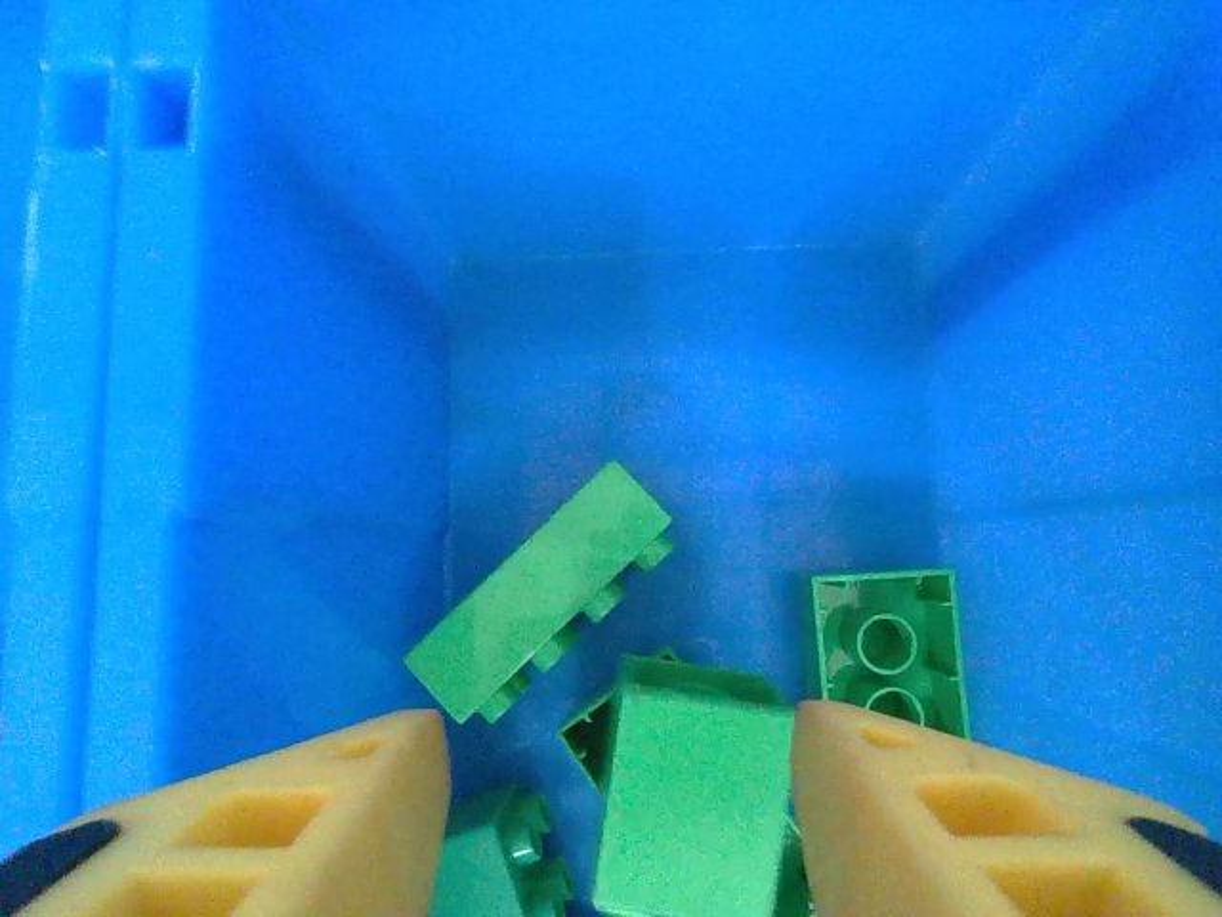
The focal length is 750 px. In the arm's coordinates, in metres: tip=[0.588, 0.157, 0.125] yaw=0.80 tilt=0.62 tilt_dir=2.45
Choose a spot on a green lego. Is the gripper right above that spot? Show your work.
Green lego: at (520, 616)
Spot straight below the gripper: (633, 698)
Offset right in the picture: about -0.026 m
Offset up in the picture: about 0.014 m
Picture right, in the arm's axes = (cos(yaw), sin(yaw)) = (cos(0.80), sin(0.80)) = (0.697, 0.717)
Picture up, in the arm's axes = (-sin(yaw), cos(yaw)) = (-0.717, 0.697)
Move = offset right * picture right + offset up * picture up = -0.026 * (0.697, 0.717) + 0.014 * (-0.717, 0.697) = (-0.028, -0.009) m
New position = tip + move = (0.588, 0.157) + (-0.028, -0.009) = (0.560, 0.148) m
Length of the move = sqrt((-0.028)^2 + (-0.009)^2) = 0.029 m
Lined up (within 0.02 m)? 0.029 >= 0.02, so no
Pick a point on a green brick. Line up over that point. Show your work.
Green brick: at (493, 874)
Spot straight below the gripper: (633, 698)
Offset right in the picture: about -0.032 m
Offset up in the picture: about -0.039 m
Picture right, in the arm's axes = (cos(yaw), sin(yaw)) = (cos(0.80), sin(0.80)) = (0.697, 0.717)
Picture up, in the arm's axes = (-sin(yaw), cos(yaw)) = (-0.717, 0.697)
Move = offset right * picture right + offset up * picture up = -0.032 * (0.697, 0.717) + (-0.039) * (-0.717, 0.697) = (0.006, -0.050) m
New position = tip + move = (0.588, 0.157) + (0.006, -0.050) = (0.594, 0.107) m
Length of the move = sqrt(0.006^2 + (-0.050)^2) = 0.050 m
Already lined up (within 0.02 m)? 0.050 >= 0.02, so no
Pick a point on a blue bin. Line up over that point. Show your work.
Blue bin: at (863, 268)
Spot straight below the gripper: (633, 698)
Offset right in the picture: about 0.060 m
Offset up in the picture: about 0.100 m
Picture right, in the arm's axes = (cos(yaw), sin(yaw)) = (cos(0.80), sin(0.80)) = (0.697, 0.717)
Picture up, in the arm's axes = (-sin(yaw), cos(yaw)) = (-0.717, 0.697)
Move = offset right * picture right + offset up * picture up = 0.060 * (0.697, 0.717) + 0.100 * (-0.717, 0.697) = (-0.030, 0.113) m
New position = tip + move = (0.588, 0.157) + (-0.030, 0.113) = (0.558, 0.270) m
Length of the move = sqrt((-0.030)^2 + 0.113^2) = 0.117 m
Already lined up (within 0.02 m)? 0.117 >= 0.02, so no
